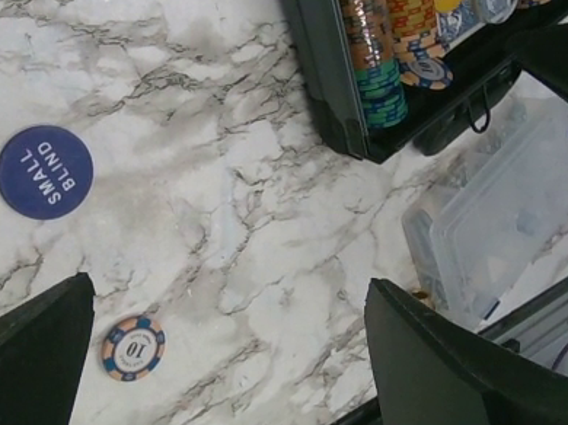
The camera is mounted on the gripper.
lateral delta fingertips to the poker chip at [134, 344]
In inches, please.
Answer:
left: 2.5 in
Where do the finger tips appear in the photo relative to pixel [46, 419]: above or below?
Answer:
above
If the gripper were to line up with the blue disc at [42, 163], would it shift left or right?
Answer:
left
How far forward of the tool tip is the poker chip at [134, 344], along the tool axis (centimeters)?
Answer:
8.1 cm
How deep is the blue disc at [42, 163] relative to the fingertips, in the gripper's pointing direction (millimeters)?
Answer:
121 mm
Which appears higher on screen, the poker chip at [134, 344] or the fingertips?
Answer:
the fingertips
